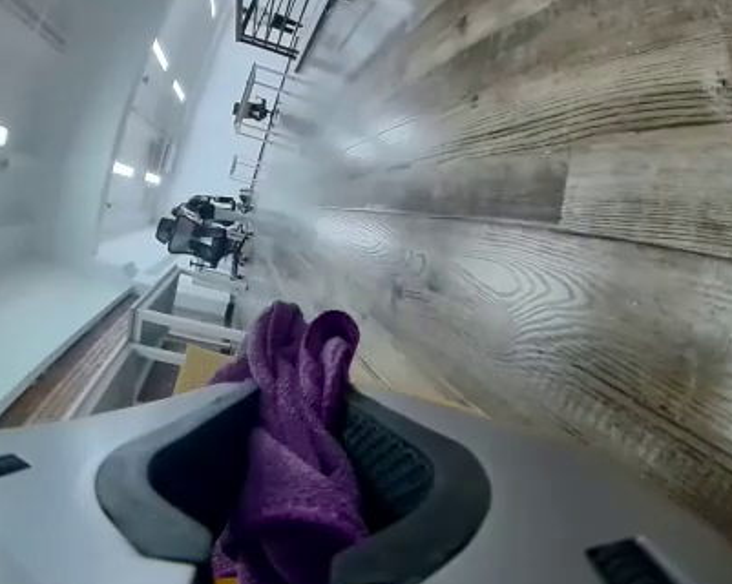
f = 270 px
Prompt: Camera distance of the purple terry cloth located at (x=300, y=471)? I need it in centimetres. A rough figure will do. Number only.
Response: 8

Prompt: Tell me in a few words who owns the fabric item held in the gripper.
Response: Can't tell from the photo.

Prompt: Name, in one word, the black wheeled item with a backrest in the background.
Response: Chair

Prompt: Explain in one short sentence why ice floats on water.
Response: Ice floats because it is less dense than liquid water.

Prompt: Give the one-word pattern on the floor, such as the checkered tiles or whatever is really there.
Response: Woodgrain

